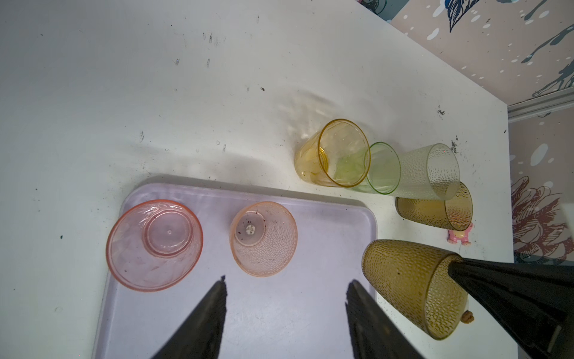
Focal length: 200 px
> Before I do anything, I need to know how wide the amber tumbler at (405, 268) is. Report lengths in inches. Just the number.
2.6
> Order the amber tumbler at (405, 268) and the tray by distance to the camera: which is closest?
amber tumbler
